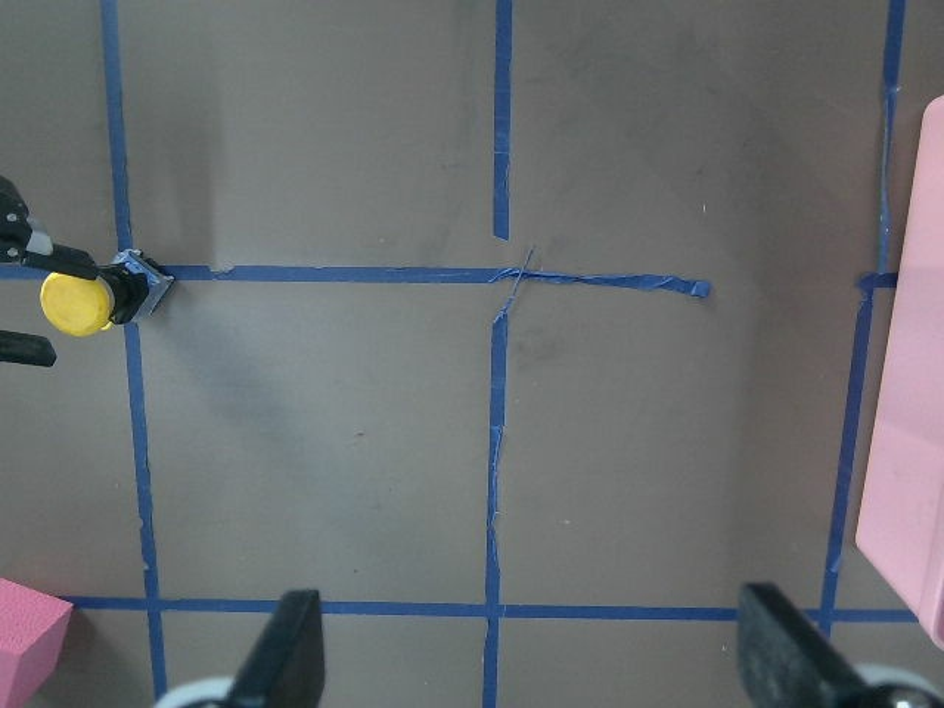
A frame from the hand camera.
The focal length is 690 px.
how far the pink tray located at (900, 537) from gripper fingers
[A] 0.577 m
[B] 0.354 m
[B] 0.354 m

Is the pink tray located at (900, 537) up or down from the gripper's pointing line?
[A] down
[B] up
[A] down

